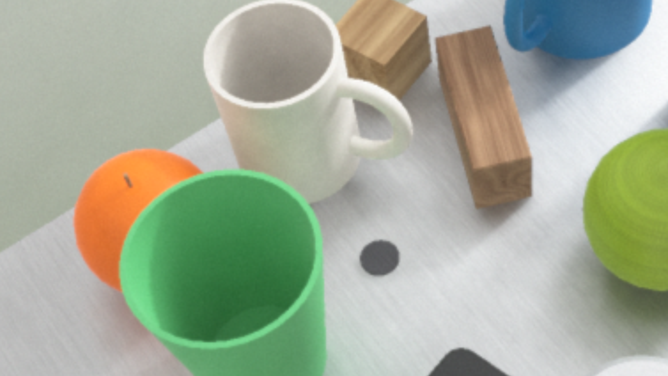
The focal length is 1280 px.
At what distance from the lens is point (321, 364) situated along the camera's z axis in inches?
25.12

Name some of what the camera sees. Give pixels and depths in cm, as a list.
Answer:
- cube (385, 43): 71.2 cm
- cup (233, 286): 65.6 cm

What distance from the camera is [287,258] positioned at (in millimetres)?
631

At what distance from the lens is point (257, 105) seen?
0.638m

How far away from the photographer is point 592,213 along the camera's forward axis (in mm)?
622

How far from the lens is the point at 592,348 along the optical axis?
2.095 ft

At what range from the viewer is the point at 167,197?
59.4 centimetres
